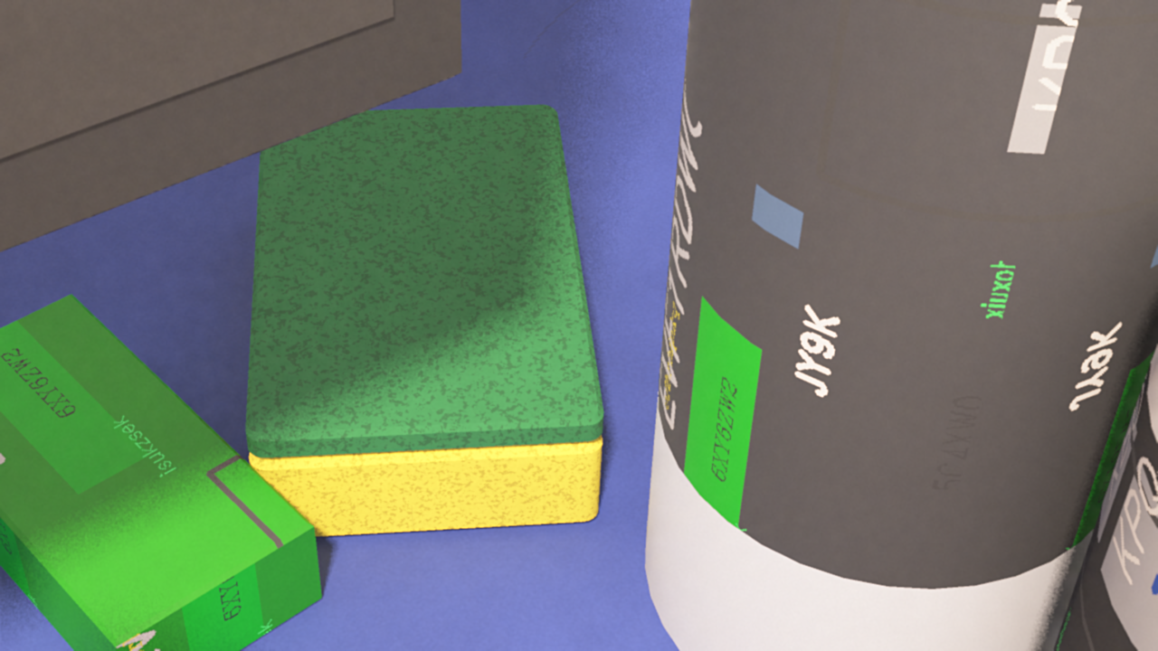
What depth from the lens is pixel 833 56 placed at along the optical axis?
21.1 cm

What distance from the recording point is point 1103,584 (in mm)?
232

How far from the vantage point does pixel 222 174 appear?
0.40 meters

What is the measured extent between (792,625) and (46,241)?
0.621 feet

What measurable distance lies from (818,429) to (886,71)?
0.197 feet

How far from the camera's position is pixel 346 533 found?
12.55 inches

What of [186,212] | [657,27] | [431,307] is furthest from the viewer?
[657,27]

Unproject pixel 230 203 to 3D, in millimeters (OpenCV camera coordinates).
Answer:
(-76, -27, 390)

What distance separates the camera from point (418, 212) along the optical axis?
346mm

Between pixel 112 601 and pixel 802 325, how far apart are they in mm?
121

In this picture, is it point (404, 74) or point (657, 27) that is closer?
point (404, 74)

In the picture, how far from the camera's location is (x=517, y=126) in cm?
36.8

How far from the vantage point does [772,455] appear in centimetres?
25.7

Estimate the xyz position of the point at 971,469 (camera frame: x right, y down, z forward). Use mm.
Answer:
(54, 20, 248)

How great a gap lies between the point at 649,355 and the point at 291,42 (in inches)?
7.15

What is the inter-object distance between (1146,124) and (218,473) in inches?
6.54

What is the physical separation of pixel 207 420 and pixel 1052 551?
0.16 m

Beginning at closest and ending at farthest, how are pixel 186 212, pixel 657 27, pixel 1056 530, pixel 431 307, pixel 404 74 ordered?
pixel 404 74, pixel 1056 530, pixel 431 307, pixel 186 212, pixel 657 27

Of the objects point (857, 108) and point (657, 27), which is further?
point (657, 27)

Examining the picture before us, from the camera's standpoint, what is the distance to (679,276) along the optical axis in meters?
0.26

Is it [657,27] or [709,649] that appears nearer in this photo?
[709,649]

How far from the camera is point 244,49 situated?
18.3 centimetres

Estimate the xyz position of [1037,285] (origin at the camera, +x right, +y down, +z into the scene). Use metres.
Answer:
(0.058, -0.005, 0.225)
